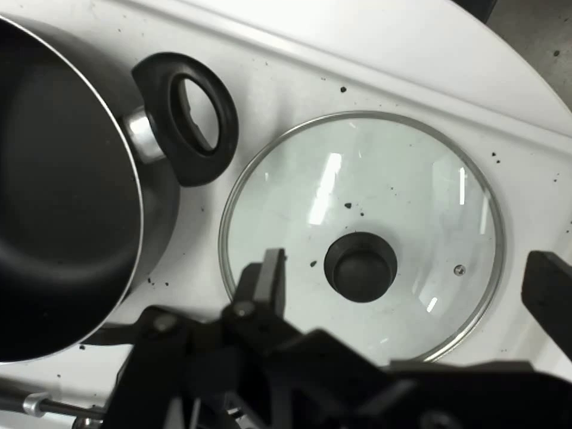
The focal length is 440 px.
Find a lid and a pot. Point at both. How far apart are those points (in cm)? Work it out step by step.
Lid: pixel (382, 199), depth ~ 37.4 cm
Pot: pixel (40, 191), depth ~ 39.2 cm
Difference in the image plane ~ 30.4 cm
Depth difference = 39.2 - 37.4 = 1.8 cm
Straight-line distance = sqrt(difference in the image plane**2 + depth difference**2) = sqrt(30.4**2 + 1.8**2) = 30.5 cm
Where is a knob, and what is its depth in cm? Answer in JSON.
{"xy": [360, 271], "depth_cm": 34.7}
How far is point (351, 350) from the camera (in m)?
0.093
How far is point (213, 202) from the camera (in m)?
0.384
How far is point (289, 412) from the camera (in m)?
0.096
